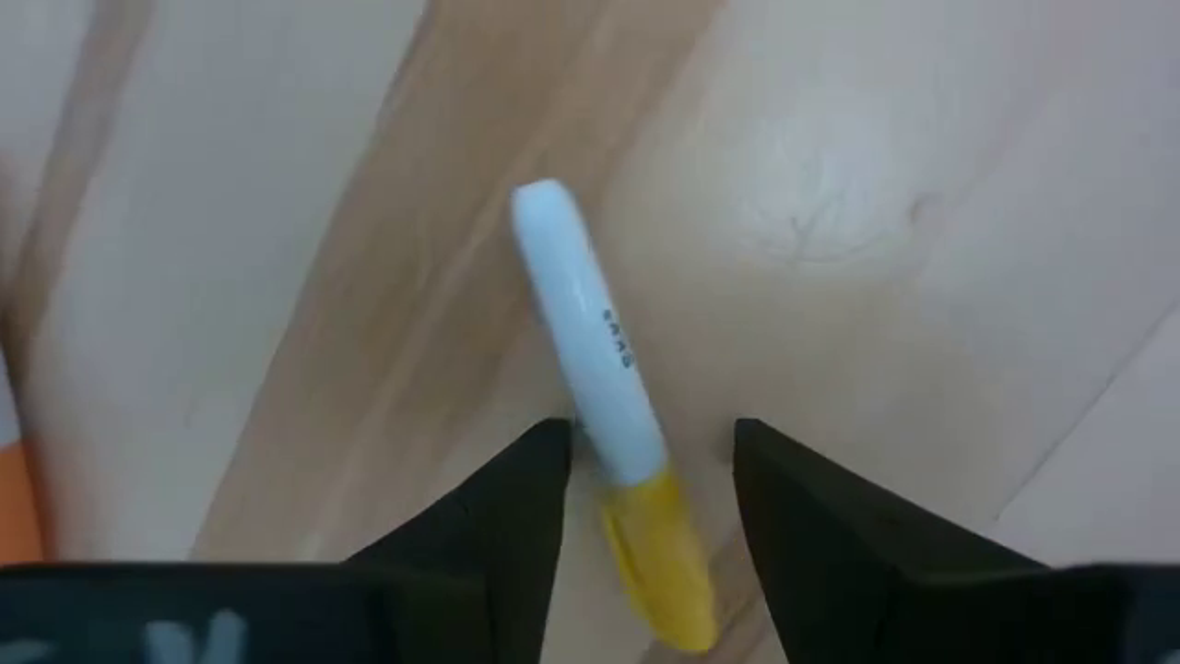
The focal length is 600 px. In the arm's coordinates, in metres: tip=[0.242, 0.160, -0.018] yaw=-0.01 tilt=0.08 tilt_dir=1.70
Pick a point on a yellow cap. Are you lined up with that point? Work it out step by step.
Yellow cap: at (660, 561)
Going straight down, the gripper lands at: (649, 436)
Error right in the picture ~ 0.001 m
Error up in the picture ~ -0.016 m
Picture right, in the arm's axes = (cos(yaw), sin(yaw)) = (cos(-0.01), sin(-0.01)) = (1.000, -0.010)
Picture up, in the arm's axes = (-sin(yaw), cos(yaw)) = (0.010, 1.000)
Move = error right * picture right + error up * picture up = 0.001 * (1.000, -0.010) + (-0.016) * (0.010, 1.000) = (0.001, -0.016) m
Goal = tip + move = (0.242, 0.160) + (0.001, -0.016) = (0.243, 0.144) m
Distance to move = sqrt(0.001**2 + (-0.016)**2) = 0.016 m
Lined up (within 0.02 m)? 0.016 < 0.02, so yes
